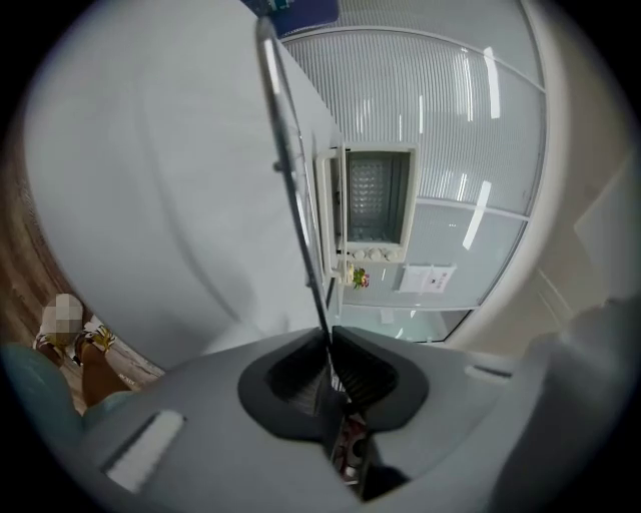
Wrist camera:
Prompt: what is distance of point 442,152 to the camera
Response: 64.4 centimetres from the camera.

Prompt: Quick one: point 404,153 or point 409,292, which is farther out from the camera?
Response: Point 409,292 is deeper.

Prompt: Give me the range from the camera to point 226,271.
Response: That's 8.9 centimetres.

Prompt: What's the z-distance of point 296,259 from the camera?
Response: Estimated at 20.5 centimetres.

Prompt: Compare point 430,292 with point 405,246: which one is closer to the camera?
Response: Point 405,246.

